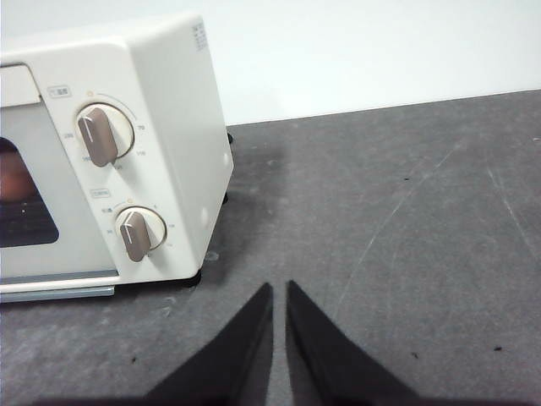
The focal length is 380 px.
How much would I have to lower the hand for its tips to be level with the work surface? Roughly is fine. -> 135 millimeters
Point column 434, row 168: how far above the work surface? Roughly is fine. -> 0 millimeters
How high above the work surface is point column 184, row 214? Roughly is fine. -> 83 millimeters
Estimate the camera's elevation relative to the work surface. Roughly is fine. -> 221 millimeters
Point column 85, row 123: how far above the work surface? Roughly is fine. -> 164 millimeters
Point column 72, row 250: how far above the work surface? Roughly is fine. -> 60 millimeters
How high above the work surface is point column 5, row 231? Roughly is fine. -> 81 millimeters
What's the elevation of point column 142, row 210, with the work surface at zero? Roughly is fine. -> 94 millimeters
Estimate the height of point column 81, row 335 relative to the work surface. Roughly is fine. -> 0 millimeters
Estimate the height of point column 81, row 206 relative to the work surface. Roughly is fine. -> 99 millimeters
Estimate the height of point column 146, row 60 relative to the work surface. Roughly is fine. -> 190 millimeters
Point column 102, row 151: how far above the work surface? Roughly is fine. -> 146 millimeters
